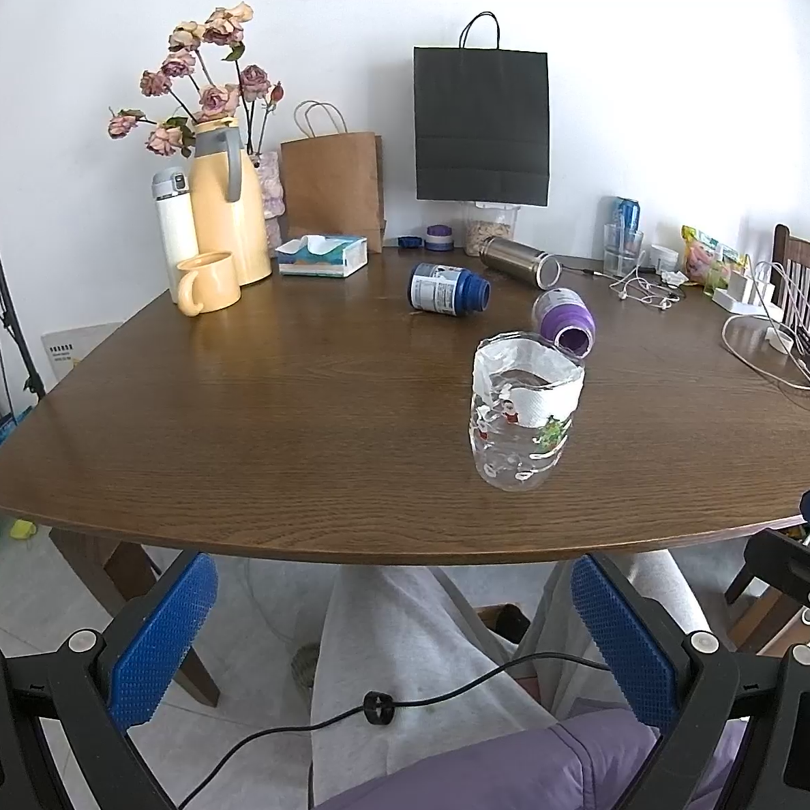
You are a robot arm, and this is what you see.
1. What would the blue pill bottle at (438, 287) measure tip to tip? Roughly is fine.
10 cm
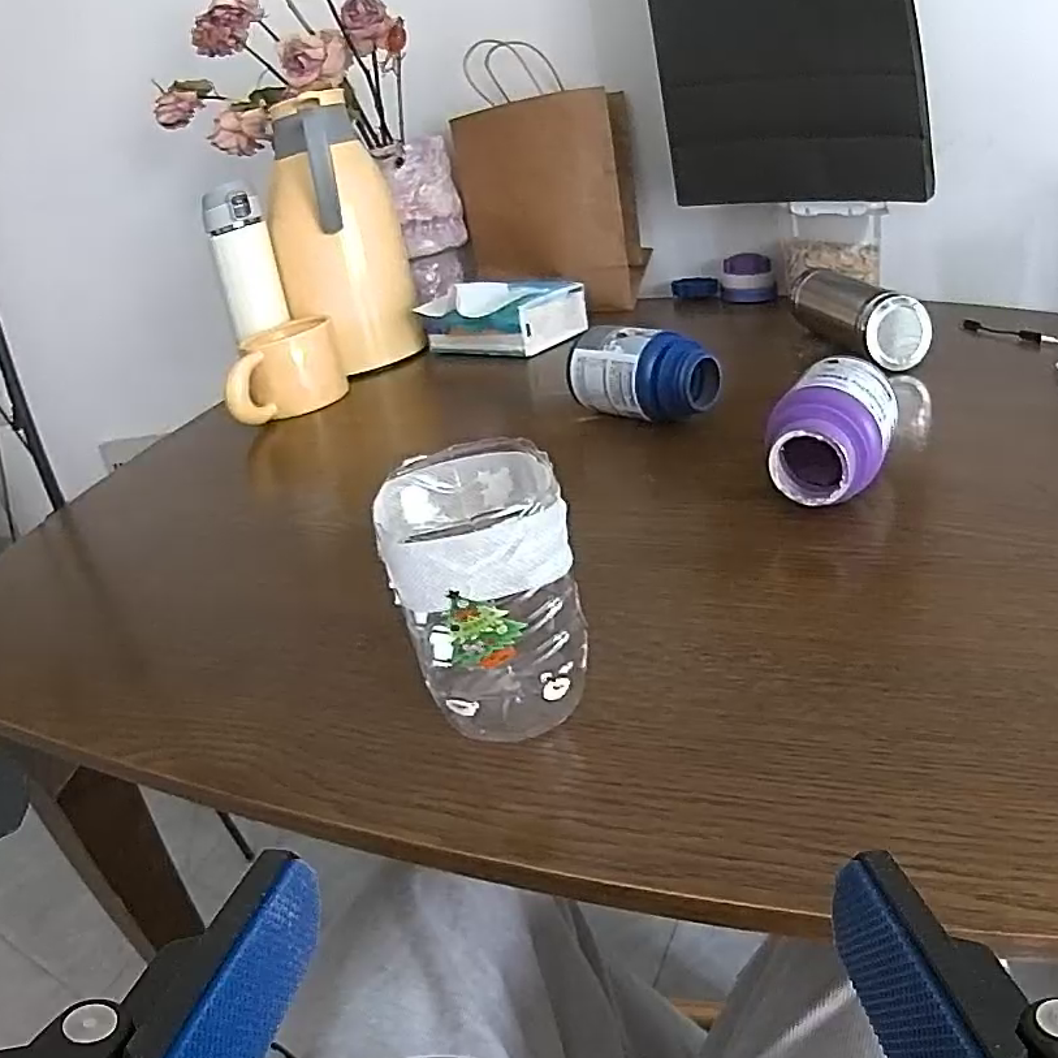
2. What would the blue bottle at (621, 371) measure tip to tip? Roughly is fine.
10 cm
